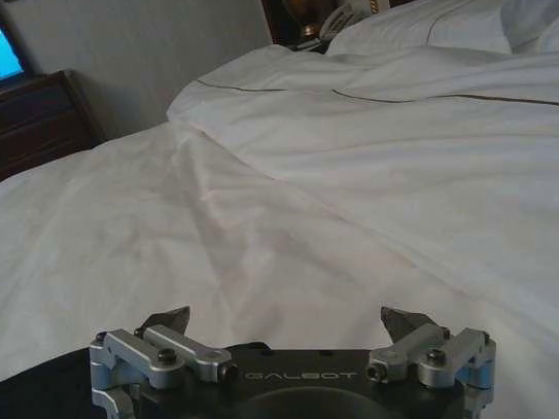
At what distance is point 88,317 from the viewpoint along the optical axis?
0.44 m

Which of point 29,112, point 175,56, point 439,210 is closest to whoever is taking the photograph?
point 439,210

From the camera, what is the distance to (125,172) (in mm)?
861

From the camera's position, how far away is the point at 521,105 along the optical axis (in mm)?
355

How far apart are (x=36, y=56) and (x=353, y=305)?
3.30 metres

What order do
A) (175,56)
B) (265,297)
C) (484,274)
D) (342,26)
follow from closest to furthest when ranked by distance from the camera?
1. (484,274)
2. (265,297)
3. (342,26)
4. (175,56)

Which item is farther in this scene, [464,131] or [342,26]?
[342,26]

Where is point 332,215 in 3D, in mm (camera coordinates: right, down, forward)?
(62, 8, 480)

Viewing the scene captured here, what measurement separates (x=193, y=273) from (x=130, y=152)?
0.72m

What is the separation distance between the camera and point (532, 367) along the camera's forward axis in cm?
24.2

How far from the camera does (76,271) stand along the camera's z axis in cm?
52.9

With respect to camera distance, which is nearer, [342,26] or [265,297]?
[265,297]

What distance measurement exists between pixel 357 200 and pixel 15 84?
116.07 inches

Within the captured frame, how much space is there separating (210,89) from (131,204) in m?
0.64

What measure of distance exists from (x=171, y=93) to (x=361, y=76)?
2857 millimetres

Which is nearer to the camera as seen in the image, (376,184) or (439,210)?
(439,210)

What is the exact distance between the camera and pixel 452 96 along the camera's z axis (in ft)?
1.41

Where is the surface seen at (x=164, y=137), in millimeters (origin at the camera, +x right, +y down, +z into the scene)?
(-334, -208, 1166)

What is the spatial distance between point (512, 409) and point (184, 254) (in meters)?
0.37

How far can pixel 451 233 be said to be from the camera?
1.011 feet

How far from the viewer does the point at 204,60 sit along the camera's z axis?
3.25m

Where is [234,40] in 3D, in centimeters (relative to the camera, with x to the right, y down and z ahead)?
(-36.6, -135.9, 327.7)

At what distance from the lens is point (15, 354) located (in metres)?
0.42
